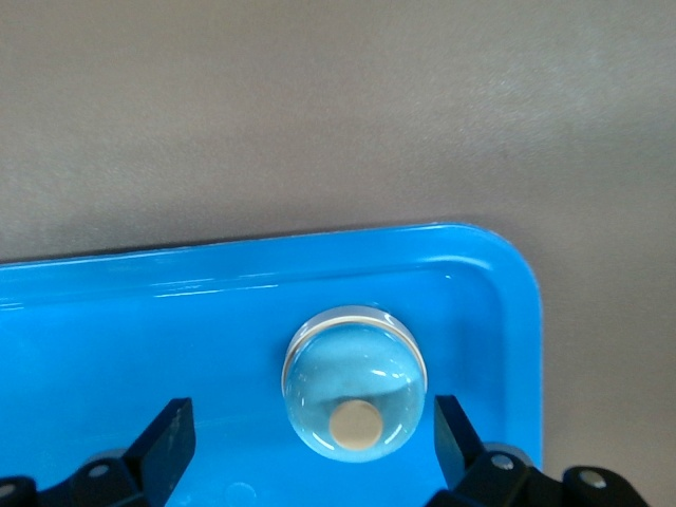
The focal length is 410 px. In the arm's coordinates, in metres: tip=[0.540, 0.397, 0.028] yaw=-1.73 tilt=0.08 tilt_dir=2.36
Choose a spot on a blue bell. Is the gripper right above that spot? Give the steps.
Blue bell: at (355, 382)
Spot straight below the gripper: (313, 403)
Gap right in the picture ≈ 0.017 m
Gap up in the picture ≈ 0.013 m
Picture right, in the arm's axes = (cos(yaw), sin(yaw)) = (cos(-1.73), sin(-1.73)) = (-0.159, -0.987)
Picture up, in the arm's axes = (-sin(yaw), cos(yaw)) = (0.987, -0.159)
Move = gap right × picture right + gap up × picture up = 0.017 × (-0.159, -0.987) + 0.013 × (0.987, -0.159) = (0.010, -0.019) m
Target = tip + move = (0.540, 0.397) + (0.010, -0.019) = (0.550, 0.378) m
Length of the move = √(0.010² + (-0.019)²) = 0.021 m
Lined up (within 0.02 m)? 0.021 ≥ 0.02, so no
